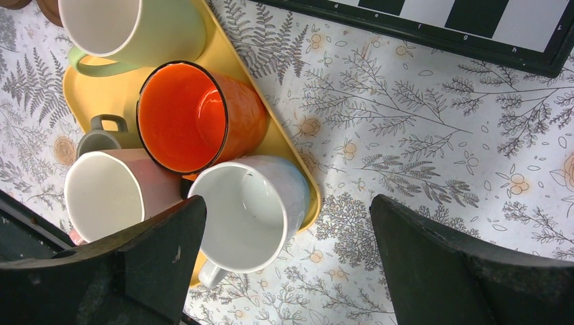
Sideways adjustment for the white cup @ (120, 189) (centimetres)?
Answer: Left by 14.6 centimetres
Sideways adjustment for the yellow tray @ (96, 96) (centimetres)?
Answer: Left by 23.9 centimetres
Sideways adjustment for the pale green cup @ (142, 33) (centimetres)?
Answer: Left by 11.1 centimetres
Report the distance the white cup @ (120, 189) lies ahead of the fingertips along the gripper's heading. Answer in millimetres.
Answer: 64 millimetres
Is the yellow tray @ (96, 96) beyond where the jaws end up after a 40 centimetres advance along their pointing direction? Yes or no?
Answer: No
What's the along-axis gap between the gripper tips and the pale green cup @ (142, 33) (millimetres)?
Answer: 136 millimetres
